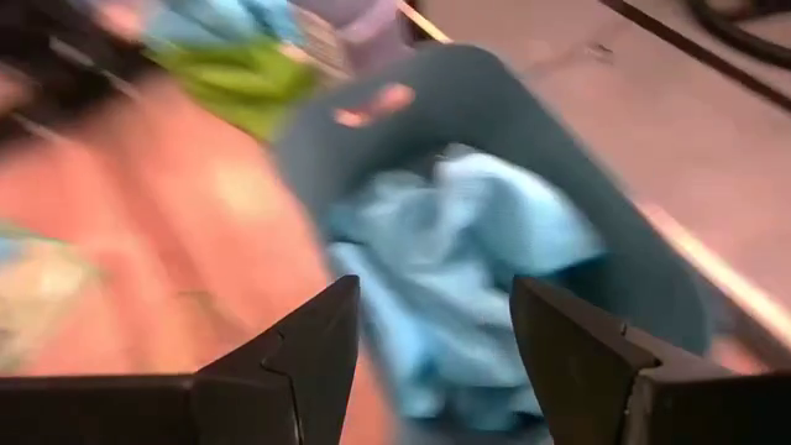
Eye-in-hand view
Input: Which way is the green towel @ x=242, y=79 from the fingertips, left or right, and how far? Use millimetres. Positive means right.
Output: -193
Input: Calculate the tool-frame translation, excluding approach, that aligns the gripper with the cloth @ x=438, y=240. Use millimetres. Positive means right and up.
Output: 10, -40
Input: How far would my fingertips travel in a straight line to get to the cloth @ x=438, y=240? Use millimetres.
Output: 135
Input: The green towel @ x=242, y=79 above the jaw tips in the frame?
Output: yes
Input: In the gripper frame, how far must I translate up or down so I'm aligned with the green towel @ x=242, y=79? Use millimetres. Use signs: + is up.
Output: 48
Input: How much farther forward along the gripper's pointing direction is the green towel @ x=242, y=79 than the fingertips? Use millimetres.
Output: 381
